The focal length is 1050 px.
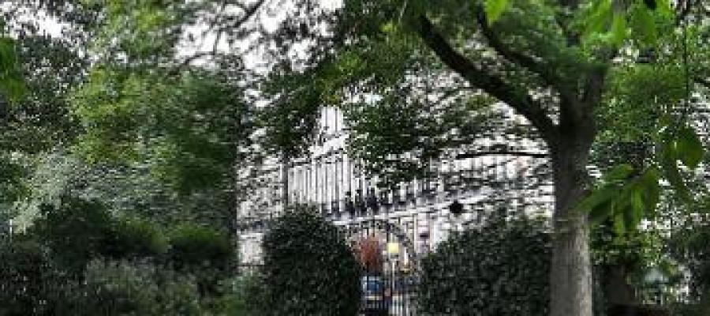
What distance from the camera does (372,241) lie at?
1574 cm

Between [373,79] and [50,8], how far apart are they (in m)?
5.73

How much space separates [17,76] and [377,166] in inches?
441

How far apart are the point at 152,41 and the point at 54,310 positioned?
723 centimetres

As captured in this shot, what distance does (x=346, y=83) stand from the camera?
39.5 ft

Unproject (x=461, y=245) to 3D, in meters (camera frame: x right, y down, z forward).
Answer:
(1.35, 1.11, 13.35)

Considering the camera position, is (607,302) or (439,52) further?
(607,302)

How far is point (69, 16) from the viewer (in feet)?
51.1

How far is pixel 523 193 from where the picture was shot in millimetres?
14266

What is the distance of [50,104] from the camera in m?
16.1

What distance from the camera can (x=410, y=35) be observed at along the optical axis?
33.6 ft

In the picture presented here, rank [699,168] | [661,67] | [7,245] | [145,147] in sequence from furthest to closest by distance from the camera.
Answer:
[7,245], [145,147], [661,67], [699,168]

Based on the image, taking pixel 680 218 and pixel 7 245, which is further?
pixel 7 245

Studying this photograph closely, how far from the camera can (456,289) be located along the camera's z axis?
518 inches

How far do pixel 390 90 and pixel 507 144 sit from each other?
1672 mm

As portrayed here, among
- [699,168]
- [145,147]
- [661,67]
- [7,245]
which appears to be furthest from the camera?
[7,245]

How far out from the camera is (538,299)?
12305mm

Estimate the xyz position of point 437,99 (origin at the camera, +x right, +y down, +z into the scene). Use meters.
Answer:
(1.02, -0.71, 12.93)

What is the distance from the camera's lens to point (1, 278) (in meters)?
16.8

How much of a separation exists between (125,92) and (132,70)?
0.24 metres

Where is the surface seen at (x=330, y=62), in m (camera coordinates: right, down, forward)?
(-0.26, -1.03, 11.27)

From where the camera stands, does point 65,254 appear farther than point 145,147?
Yes

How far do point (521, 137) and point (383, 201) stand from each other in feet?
10.5
